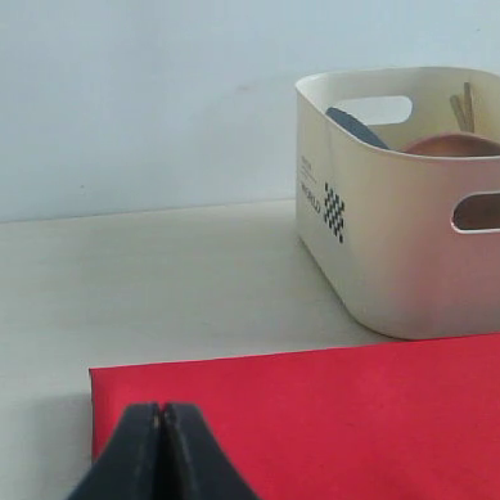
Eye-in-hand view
Query: Tell me the sideways offset of the cloth at <366, 436> relative to the end effector. Use millimetres.
Result: right by 118
Query: Measured only along the gripper's pointing direction, how far away from the fingertips is the cloth at <366, 436>? Use millimetres.
Result: 211
